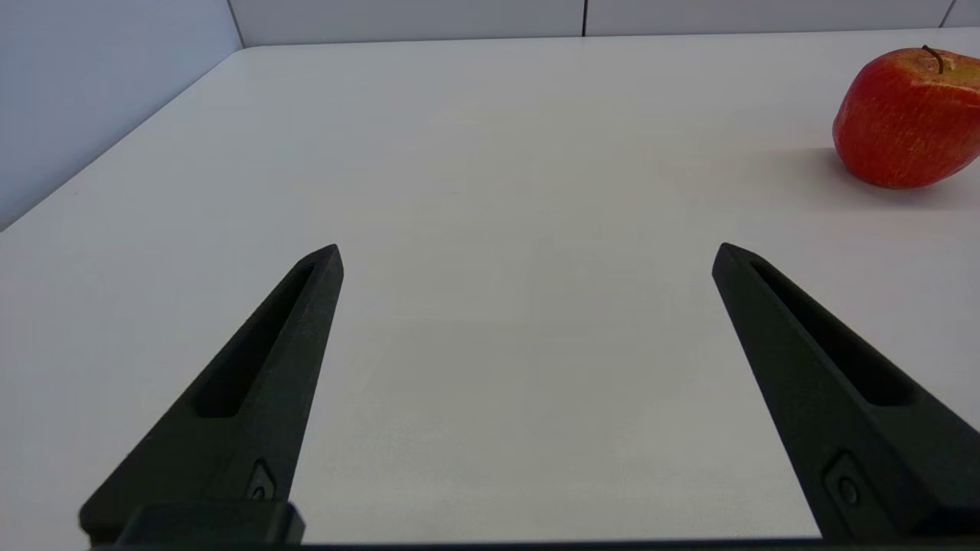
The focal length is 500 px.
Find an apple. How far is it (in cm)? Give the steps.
Pixel: (908, 117)
Opposite edges: (906, 48), (906, 188)
Apparent size = 188 - 48 = 140 px
True size ≈ 8.5 cm
Depth = focal length × true size / apparent size = 500 × 8.5 / 140 = 30.4 cm
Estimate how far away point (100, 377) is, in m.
0.235
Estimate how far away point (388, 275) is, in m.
0.283
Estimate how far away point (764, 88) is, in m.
0.469
